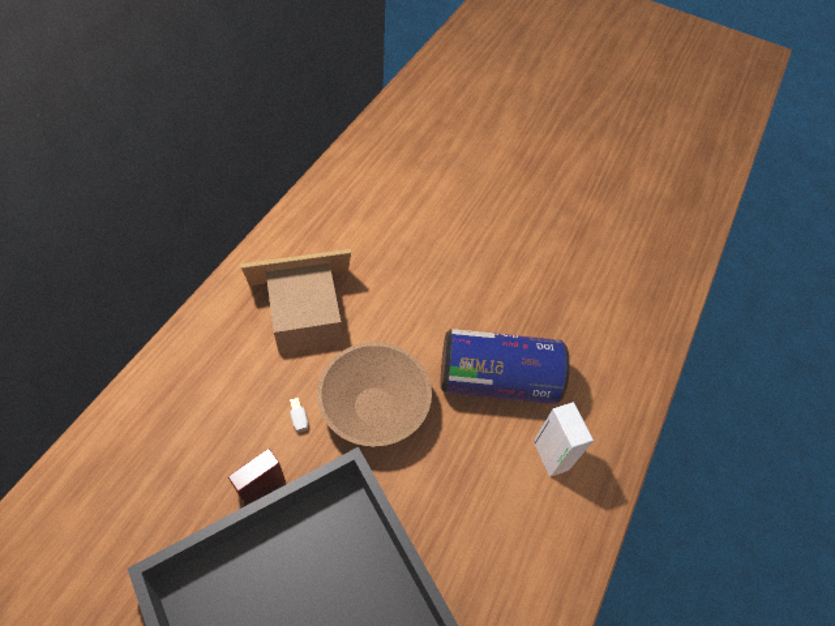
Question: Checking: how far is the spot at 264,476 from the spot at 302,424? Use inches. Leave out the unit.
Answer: 3.0

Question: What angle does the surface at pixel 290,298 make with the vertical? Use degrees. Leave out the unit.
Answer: 90

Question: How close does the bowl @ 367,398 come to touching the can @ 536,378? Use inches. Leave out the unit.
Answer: 0.4

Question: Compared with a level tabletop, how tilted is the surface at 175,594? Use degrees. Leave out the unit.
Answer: 0

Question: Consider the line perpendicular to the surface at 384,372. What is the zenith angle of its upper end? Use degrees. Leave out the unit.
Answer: 43

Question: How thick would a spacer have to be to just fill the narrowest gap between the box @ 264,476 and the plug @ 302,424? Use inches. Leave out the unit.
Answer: 1.5

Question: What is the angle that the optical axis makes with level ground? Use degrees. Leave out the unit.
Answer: 57

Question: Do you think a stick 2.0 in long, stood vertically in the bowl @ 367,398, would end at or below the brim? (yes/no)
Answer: No

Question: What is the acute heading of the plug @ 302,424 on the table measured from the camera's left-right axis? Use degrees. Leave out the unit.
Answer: 71

